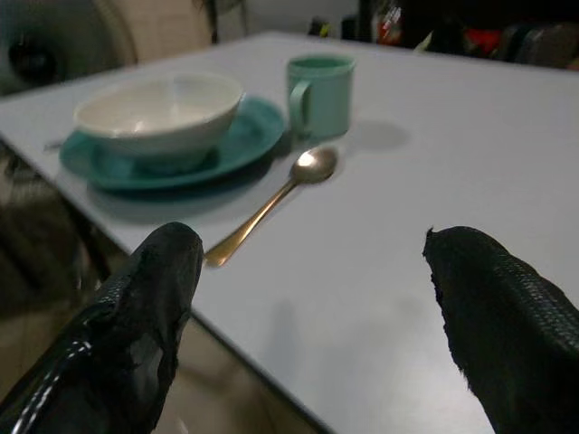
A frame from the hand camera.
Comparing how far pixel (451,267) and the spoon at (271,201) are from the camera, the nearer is pixel (451,267).
